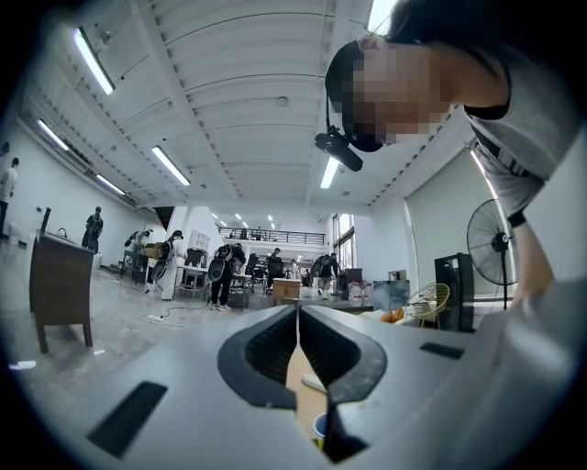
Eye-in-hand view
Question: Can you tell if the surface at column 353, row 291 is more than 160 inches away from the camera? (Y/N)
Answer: N.

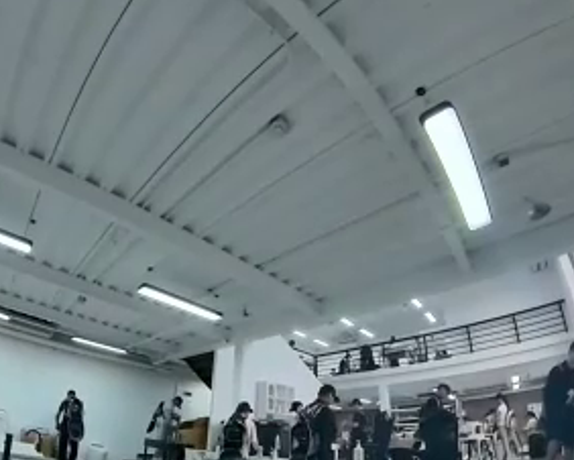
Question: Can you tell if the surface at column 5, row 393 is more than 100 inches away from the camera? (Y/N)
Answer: Y.

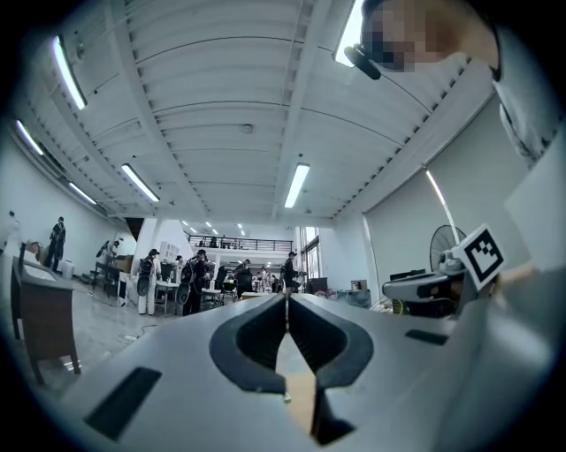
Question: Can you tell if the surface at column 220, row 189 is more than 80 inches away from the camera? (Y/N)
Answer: Y.

